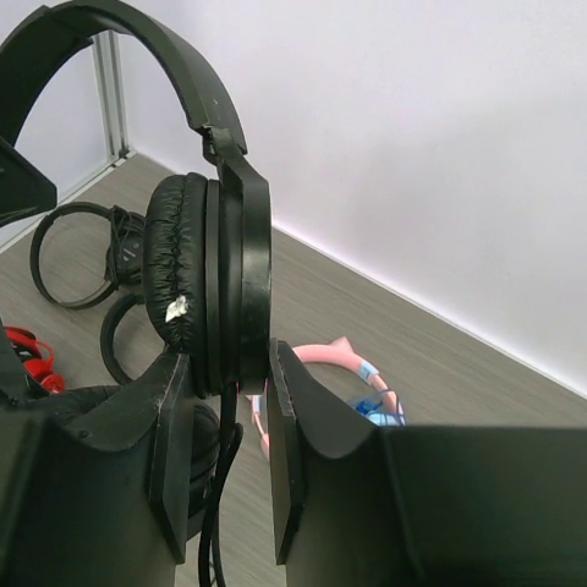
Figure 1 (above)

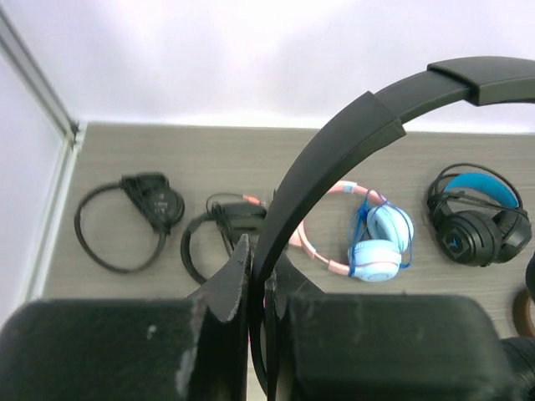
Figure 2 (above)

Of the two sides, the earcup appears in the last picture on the right.
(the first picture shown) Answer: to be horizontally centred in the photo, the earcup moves right.
